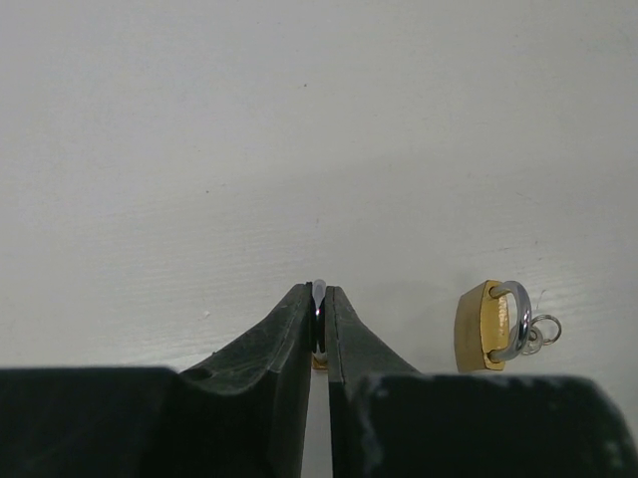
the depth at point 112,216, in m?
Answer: 0.210m
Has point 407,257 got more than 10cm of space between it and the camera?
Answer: yes
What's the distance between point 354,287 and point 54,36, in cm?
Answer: 21.6cm
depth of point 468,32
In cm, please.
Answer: 26.4cm
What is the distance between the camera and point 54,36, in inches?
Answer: 9.6in
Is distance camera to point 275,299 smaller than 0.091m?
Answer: no
